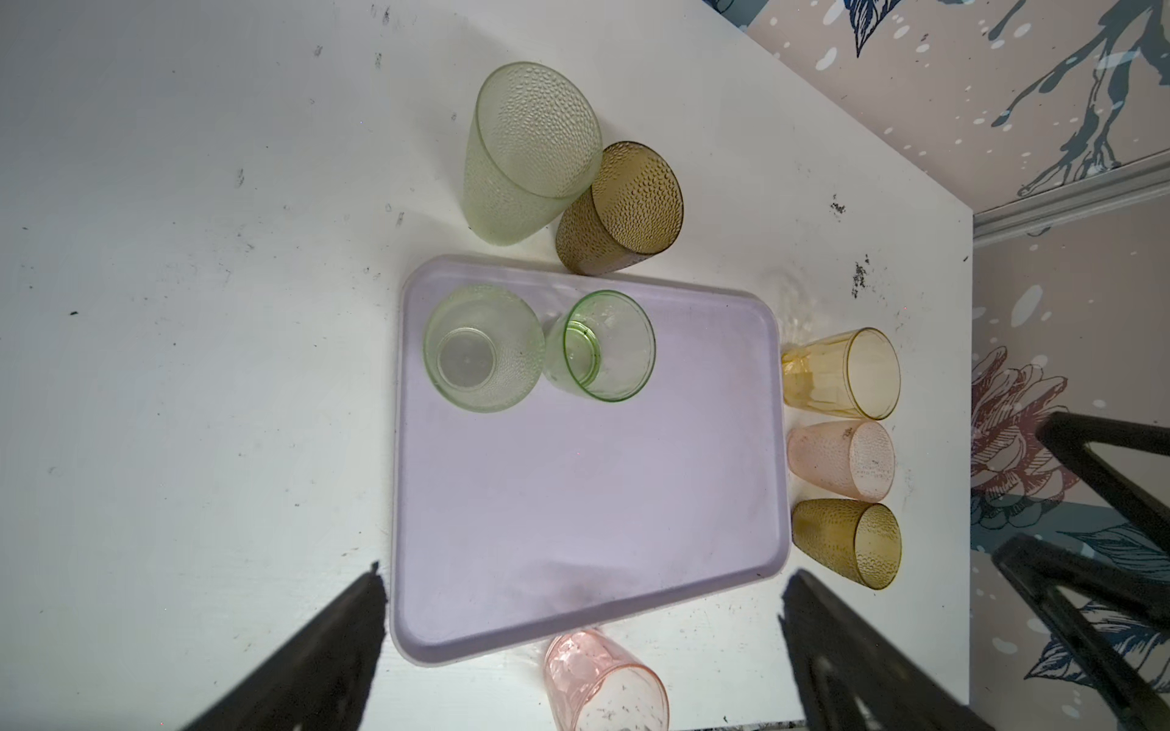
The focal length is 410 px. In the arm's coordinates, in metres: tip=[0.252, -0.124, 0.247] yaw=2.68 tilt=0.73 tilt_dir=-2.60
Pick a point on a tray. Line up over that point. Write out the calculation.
Tray: at (579, 511)
Spot straight below the gripper: (441, 472)
Gap right in the image ≈ 0.112 m
Gap up in the image ≈ -0.037 m
Image right, in the arm's axes = (cos(yaw), sin(yaw)) = (cos(2.68), sin(2.68)) = (-0.895, 0.445)
Image up, in the arm's axes = (-sin(yaw), cos(yaw)) = (-0.445, -0.895)
Move = gap right * image right + gap up * image up = 0.112 * (-0.895, 0.445) + (-0.037) * (-0.445, -0.895) = (-0.084, 0.083) m
Target = tip + move = (0.252, -0.124) + (-0.084, 0.083) = (0.168, -0.041) m
Length of the move = sqrt((-0.084)^2 + 0.083^2) = 0.118 m
Lined up to begin with (within 0.02 m)? 0.118 >= 0.02, so no
